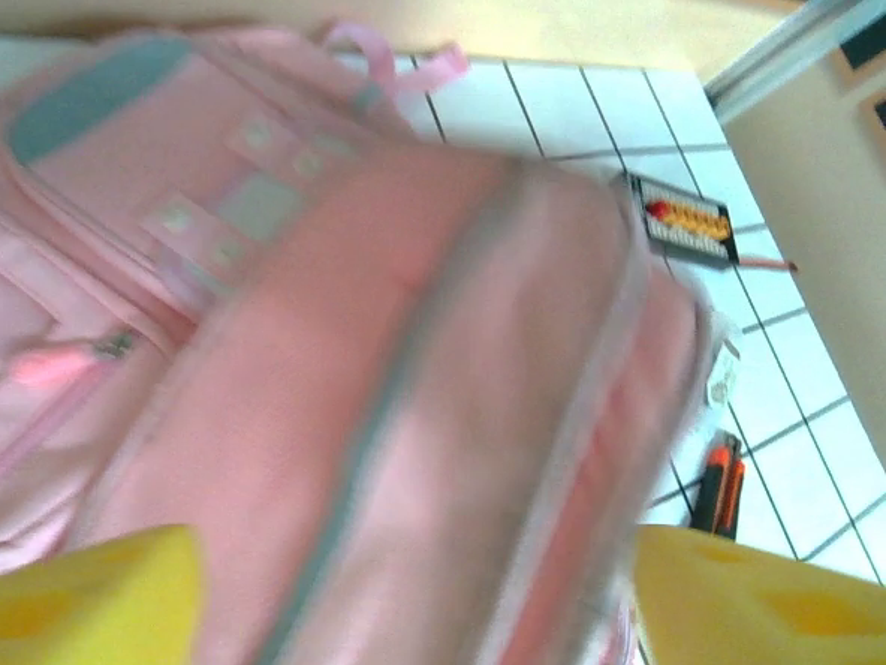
State whether the grey reflective strip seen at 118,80 appears to the left or right of the gripper in the photo.
left
Within the camera frame, is the pink bag seen at 229,164 situated up or down from the zip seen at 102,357?
up
camera frame: the location of the grey reflective strip seen at 118,80 relative to the pink bag seen at 229,164, as left/right, up/down, forward/back distances?
54 mm to the left, then 40 mm up, then 15 mm back
